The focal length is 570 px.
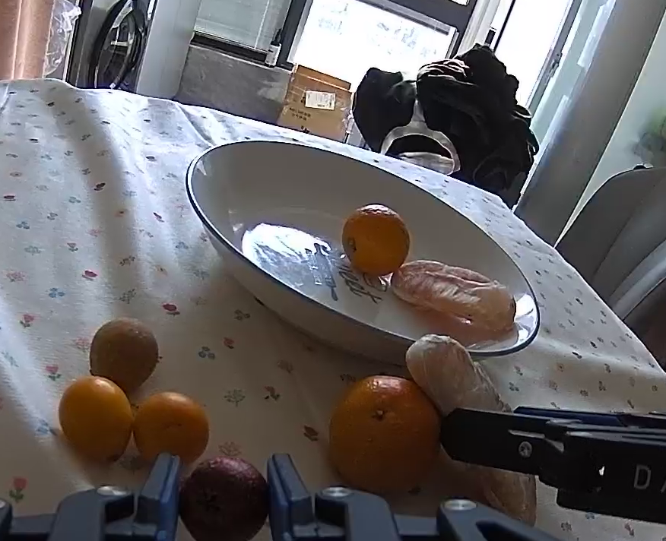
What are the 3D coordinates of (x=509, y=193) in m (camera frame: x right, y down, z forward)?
(0.436, -0.194, 1.340)

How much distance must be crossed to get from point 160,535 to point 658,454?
0.375ft

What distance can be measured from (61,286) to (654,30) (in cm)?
138.8

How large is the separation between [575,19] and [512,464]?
5.408 feet

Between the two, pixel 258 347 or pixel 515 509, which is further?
pixel 258 347

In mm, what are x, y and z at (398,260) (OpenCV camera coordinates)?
(37, -6, 320)

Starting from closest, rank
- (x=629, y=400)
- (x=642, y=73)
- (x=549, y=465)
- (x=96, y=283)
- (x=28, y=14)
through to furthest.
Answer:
(x=549, y=465) → (x=96, y=283) → (x=629, y=400) → (x=28, y=14) → (x=642, y=73)

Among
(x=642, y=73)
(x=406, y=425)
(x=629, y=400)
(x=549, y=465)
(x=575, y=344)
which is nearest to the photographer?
(x=549, y=465)

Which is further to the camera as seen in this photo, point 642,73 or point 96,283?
point 642,73

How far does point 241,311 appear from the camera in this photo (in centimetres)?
26.0

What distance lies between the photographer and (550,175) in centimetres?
134.6

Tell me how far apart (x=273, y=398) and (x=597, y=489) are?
0.132 m

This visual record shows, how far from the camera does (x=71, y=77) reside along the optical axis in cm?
147.5

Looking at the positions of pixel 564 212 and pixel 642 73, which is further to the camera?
pixel 564 212

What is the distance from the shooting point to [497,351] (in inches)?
9.57

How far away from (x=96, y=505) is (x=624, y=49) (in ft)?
4.702

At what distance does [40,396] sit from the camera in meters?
0.170

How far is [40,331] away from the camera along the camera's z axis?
0.201m

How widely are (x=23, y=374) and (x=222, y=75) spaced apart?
108.69 inches

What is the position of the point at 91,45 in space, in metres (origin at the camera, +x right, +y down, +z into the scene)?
(-0.694, -0.702, 1.506)

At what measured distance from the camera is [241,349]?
23.8cm

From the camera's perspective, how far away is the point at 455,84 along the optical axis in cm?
122.8

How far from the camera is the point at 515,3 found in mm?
1998
